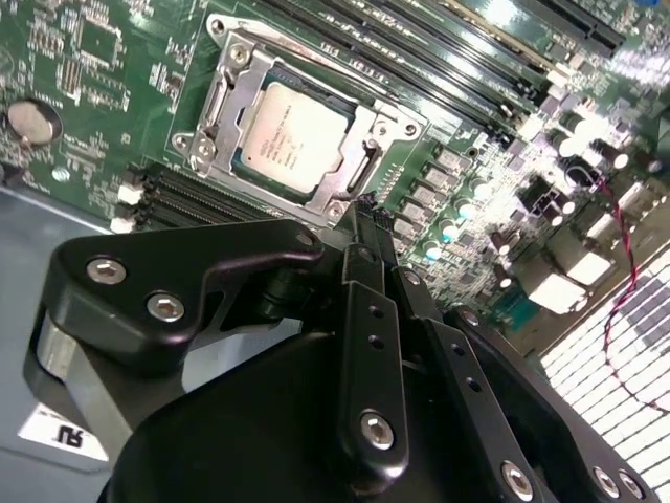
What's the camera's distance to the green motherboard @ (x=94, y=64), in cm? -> 18.3 centimeters
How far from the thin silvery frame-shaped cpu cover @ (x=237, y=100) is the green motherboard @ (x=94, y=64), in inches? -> 2.6 inches
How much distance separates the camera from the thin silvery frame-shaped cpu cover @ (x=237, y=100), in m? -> 0.181 meters
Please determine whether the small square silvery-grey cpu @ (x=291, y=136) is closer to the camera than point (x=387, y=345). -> No
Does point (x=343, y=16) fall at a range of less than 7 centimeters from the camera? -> No
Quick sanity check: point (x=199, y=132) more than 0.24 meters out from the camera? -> No
